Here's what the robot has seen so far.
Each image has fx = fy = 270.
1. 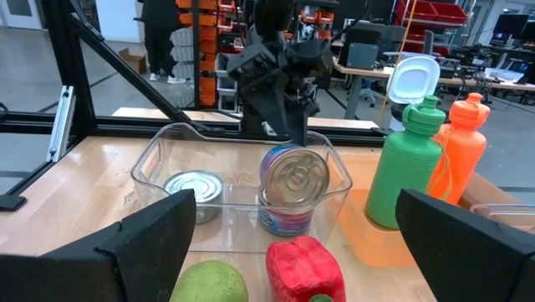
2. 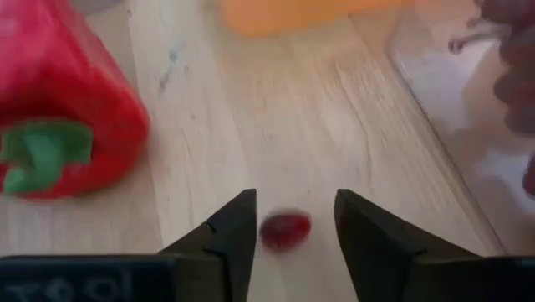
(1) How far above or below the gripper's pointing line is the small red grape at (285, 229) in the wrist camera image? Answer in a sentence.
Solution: Nudge it 18 mm down.
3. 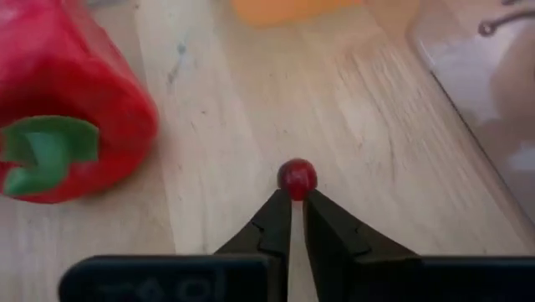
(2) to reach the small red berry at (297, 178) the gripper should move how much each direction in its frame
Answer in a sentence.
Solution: Move 1 mm to the right, 7 mm up and 4 mm forward.
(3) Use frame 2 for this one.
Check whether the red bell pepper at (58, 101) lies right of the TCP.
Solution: no
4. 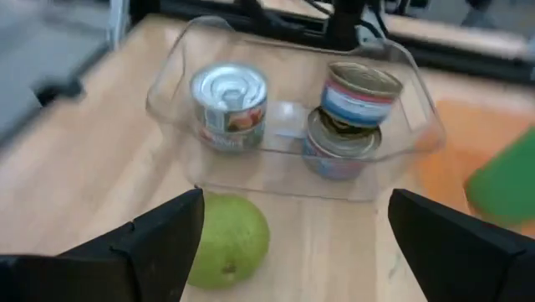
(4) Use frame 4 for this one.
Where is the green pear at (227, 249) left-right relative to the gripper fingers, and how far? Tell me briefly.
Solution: 41 mm to the left, roughly.
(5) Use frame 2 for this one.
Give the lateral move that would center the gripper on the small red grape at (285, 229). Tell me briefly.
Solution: Should be 4 mm to the left.
